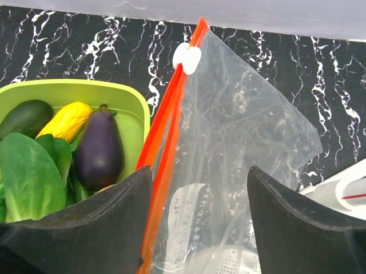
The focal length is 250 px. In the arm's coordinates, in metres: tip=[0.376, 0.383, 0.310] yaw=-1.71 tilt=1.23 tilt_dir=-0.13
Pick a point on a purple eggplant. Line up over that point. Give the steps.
Purple eggplant: at (98, 149)
Going straight down, the gripper lands at: (201, 209)
Gap right in the image ≈ -0.154 m
Gap up in the image ≈ 0.084 m
Image right, in the arm's axes = (cos(yaw), sin(yaw)) = (cos(-1.71), sin(-1.71)) = (-0.139, -0.990)
Image up, in the arm's axes = (-sin(yaw), cos(yaw)) = (0.990, -0.139)
Move = gap right × image right + gap up × image up = -0.154 × (-0.139, -0.990) + 0.084 × (0.990, -0.139) = (0.105, 0.141) m
Goal = tip + move = (0.376, 0.383) + (0.105, 0.141) = (0.481, 0.524) m
Length of the move = √(0.105² + 0.141²) = 0.176 m
Lined up to begin with (within 0.02 m)? 0.176 ≥ 0.02, so no
